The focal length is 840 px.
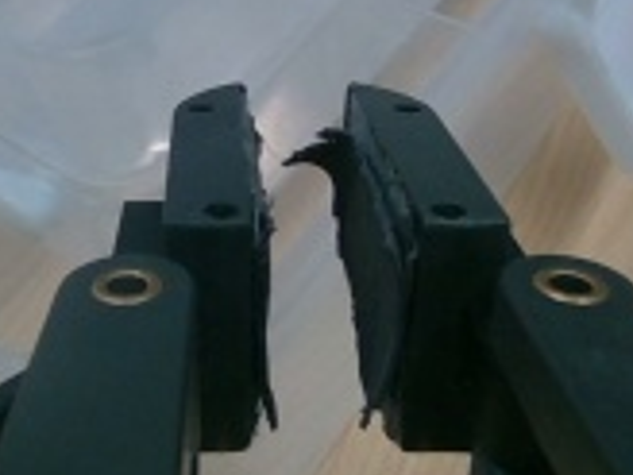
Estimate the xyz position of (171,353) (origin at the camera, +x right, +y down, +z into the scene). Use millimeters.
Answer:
(-12, 9, 68)

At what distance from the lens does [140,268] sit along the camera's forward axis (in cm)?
7.8

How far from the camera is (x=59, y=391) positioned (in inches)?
2.49

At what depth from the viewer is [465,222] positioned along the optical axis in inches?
3.21

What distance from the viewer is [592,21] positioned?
0.178 metres

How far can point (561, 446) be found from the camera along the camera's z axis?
6.6 cm

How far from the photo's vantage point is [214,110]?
0.356 ft

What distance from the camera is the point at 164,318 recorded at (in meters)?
0.072

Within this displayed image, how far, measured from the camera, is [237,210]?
8.5 centimetres

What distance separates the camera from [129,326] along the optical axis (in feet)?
0.232

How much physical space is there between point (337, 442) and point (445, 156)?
13.5cm

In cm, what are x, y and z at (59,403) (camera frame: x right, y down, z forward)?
(-1.9, 1.2, 6.2)

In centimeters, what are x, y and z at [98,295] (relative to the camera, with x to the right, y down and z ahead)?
(-2.0, 0.5, 7.4)
